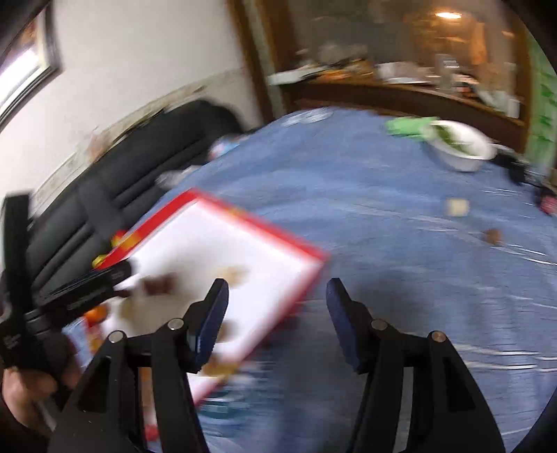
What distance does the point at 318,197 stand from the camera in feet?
0.969

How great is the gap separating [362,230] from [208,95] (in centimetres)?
142.4

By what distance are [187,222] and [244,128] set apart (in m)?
1.221

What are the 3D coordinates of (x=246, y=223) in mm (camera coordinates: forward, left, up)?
(271, 37, 9)

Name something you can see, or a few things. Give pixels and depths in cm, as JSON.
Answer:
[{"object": "blue tablecloth", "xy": [383, 216], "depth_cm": 24.4}]

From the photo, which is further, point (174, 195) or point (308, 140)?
point (308, 140)

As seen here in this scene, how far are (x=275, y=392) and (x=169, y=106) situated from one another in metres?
1.431

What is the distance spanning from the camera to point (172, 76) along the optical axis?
0.975 m

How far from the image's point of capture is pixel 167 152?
0.985m

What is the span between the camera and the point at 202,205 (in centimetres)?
33.5

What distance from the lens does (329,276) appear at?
0.205m

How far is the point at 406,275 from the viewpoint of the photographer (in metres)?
0.182

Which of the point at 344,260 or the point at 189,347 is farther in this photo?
the point at 344,260

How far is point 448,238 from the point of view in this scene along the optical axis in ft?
0.639

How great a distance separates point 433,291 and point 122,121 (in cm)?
146.3

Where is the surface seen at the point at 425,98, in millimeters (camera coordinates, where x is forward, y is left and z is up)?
(493, -507, 446)

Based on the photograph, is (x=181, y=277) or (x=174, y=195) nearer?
(x=181, y=277)

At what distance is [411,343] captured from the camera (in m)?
0.063
